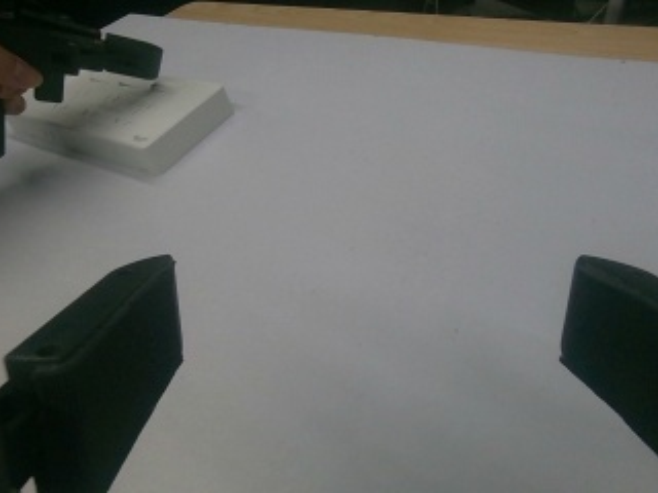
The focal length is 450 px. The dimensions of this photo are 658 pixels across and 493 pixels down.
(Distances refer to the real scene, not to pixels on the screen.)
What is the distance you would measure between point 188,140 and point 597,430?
299 millimetres

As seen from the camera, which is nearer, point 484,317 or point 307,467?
point 307,467

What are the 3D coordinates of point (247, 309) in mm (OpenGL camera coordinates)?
(-40, -31, -221)

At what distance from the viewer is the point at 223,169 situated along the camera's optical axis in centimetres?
30.8

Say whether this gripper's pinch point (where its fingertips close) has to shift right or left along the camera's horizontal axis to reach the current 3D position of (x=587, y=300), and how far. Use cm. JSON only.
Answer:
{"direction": "right", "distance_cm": 4.3}

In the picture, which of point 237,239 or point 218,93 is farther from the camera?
point 218,93

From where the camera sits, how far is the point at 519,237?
222 millimetres

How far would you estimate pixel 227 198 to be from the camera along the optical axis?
28.6 cm

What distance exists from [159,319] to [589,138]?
0.270 meters

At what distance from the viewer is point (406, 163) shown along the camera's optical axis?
0.277 m

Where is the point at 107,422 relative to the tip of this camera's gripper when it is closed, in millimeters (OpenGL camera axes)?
(-39, -19, 49)

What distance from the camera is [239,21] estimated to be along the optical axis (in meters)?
0.567

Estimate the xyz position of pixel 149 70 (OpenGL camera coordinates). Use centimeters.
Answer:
(-14.0, 13.7, -34.4)

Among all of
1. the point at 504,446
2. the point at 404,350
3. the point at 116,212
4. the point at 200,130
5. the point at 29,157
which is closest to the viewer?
the point at 504,446

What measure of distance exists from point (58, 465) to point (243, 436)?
0.127 meters

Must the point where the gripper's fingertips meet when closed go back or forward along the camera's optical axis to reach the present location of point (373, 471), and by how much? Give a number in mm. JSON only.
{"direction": "forward", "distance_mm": 47}

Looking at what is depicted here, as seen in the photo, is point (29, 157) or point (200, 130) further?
point (29, 157)

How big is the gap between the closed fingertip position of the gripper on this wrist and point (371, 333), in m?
0.093

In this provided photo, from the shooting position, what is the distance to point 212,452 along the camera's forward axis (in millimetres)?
173

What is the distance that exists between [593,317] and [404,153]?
212mm

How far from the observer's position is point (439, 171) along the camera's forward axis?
10.49 inches

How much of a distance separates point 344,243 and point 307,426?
99 mm

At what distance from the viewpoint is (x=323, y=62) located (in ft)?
1.295

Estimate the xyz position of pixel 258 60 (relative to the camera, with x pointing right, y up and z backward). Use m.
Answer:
(-0.068, 0.178, -0.425)

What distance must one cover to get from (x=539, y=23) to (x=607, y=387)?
41.9 cm

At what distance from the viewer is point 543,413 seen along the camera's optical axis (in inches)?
6.44

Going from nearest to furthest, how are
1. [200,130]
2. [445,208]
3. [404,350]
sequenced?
[404,350] < [445,208] < [200,130]
